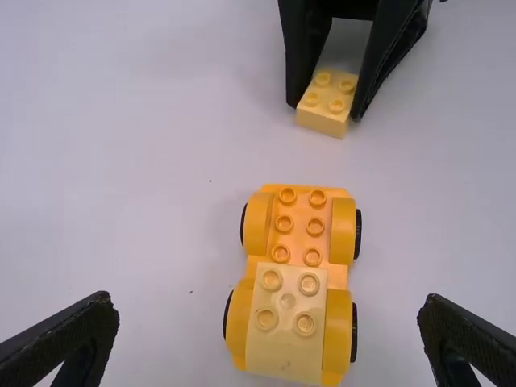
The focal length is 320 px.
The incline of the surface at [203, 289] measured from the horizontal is 0 degrees.
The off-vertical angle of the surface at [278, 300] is 89 degrees.
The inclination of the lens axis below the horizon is 64 degrees.
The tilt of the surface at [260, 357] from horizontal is 38 degrees.
